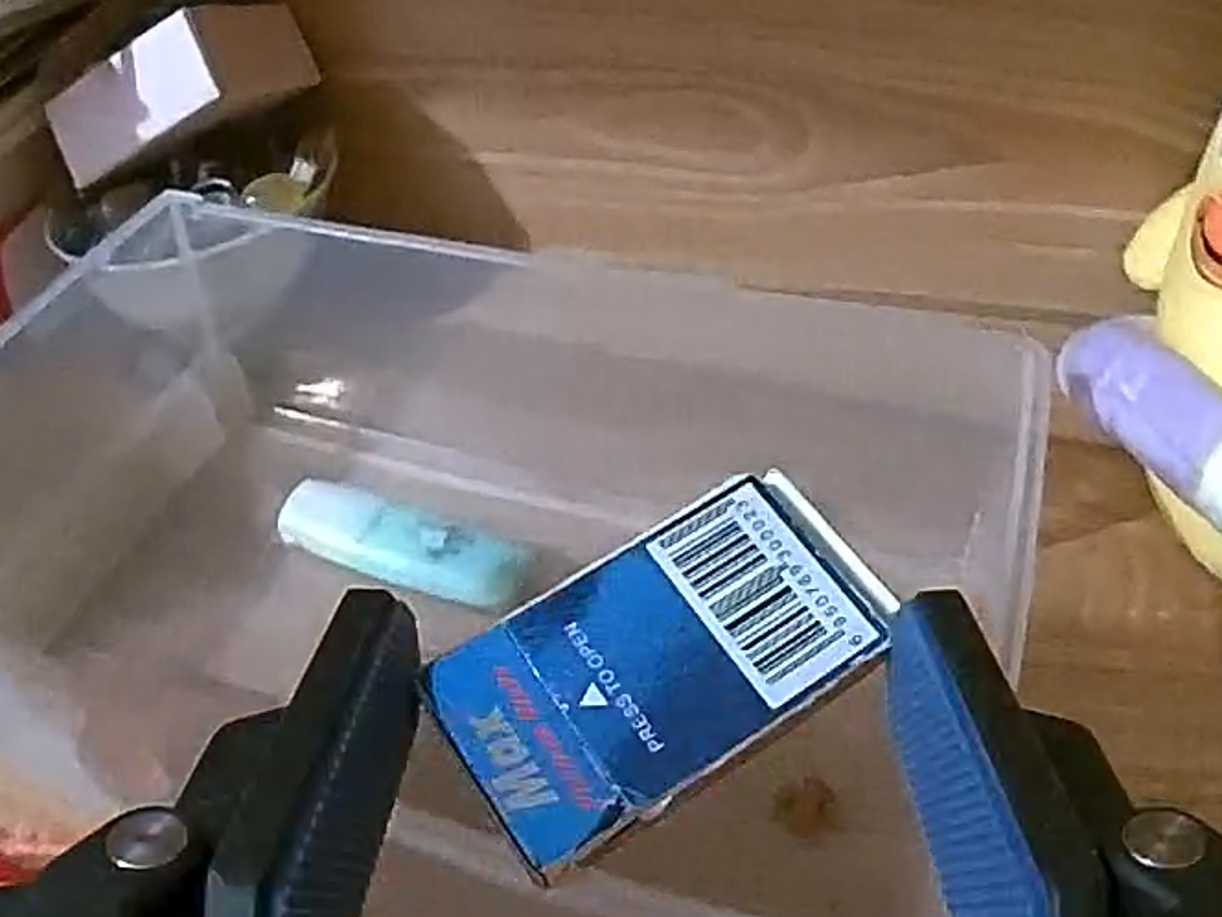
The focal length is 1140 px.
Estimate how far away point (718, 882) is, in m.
0.23
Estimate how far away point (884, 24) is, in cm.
35.0
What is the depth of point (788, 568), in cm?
12.6
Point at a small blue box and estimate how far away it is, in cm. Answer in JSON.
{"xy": [680, 650], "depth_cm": 12.2}
